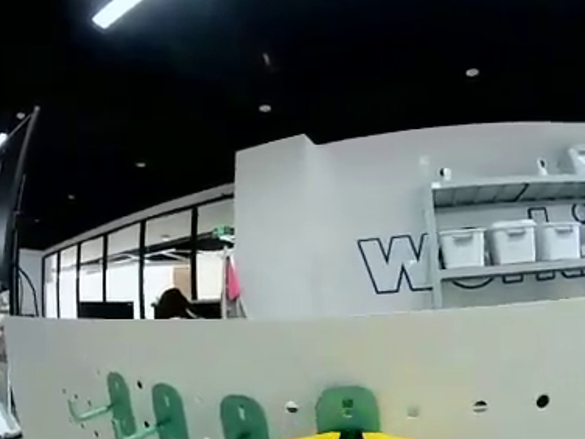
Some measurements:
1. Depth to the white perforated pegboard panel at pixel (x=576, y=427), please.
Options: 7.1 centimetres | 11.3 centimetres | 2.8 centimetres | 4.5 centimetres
7.1 centimetres
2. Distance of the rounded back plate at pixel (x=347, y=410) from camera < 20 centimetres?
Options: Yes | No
Yes
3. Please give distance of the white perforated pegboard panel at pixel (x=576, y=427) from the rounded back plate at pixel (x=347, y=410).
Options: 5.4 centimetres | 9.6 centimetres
9.6 centimetres
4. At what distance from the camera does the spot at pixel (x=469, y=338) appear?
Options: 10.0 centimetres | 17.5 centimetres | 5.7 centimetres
10.0 centimetres
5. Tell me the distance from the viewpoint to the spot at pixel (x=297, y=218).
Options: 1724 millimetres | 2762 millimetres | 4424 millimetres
2762 millimetres
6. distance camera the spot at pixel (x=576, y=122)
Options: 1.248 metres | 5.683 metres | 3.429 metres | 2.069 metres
2.069 metres
